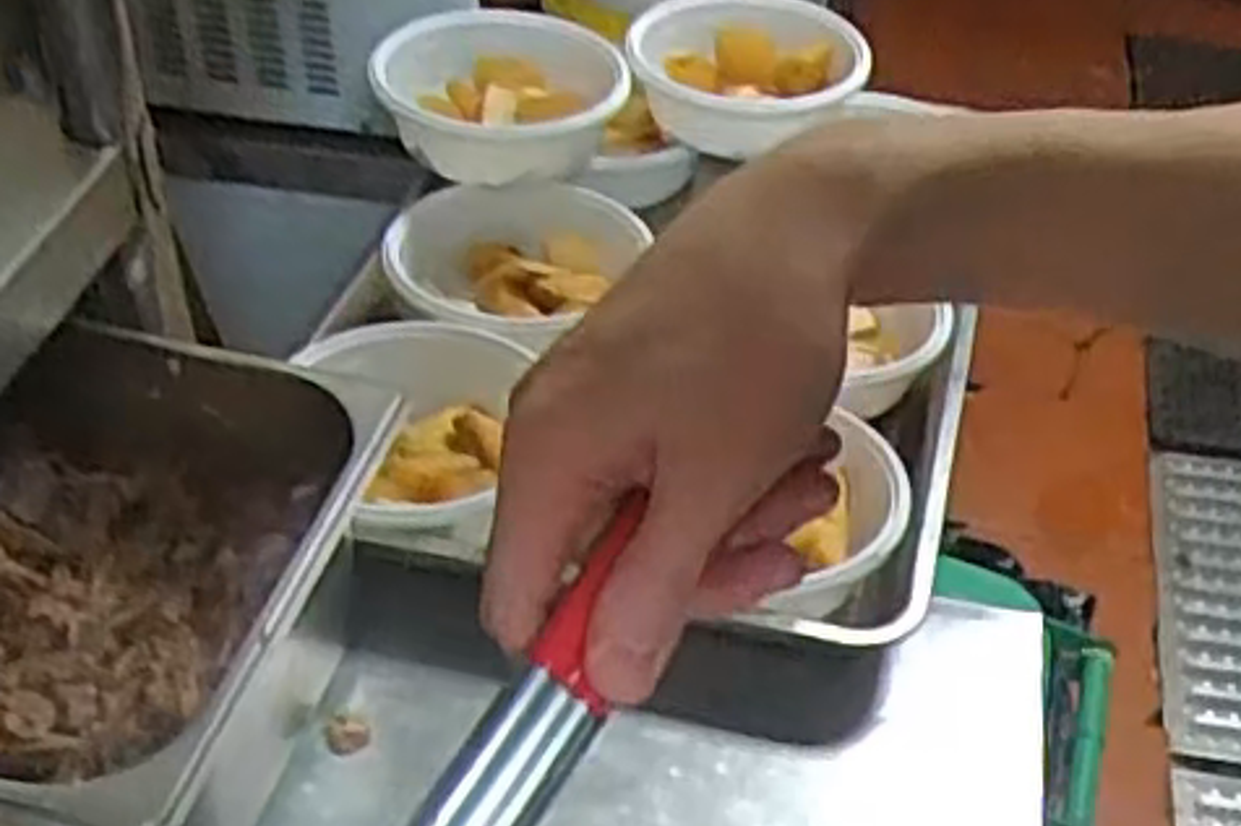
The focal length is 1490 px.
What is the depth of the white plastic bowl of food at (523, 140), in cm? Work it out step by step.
Edge pixels: (369, 84), (632, 84)
Physical size ≈ 18.5 cm
Size in pixels = 632 − 369 = 263 px
Depth = focal length × physical size ÷ size in pixels = 1490 × 18.5 ÷ 263 = 104.8 cm
